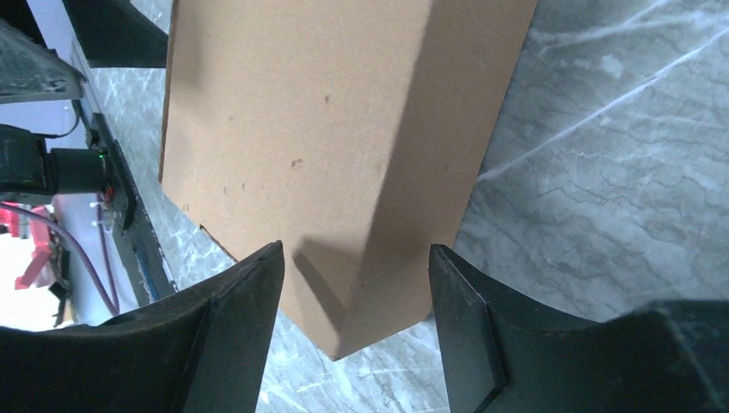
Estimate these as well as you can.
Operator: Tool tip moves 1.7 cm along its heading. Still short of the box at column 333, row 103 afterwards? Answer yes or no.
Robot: yes
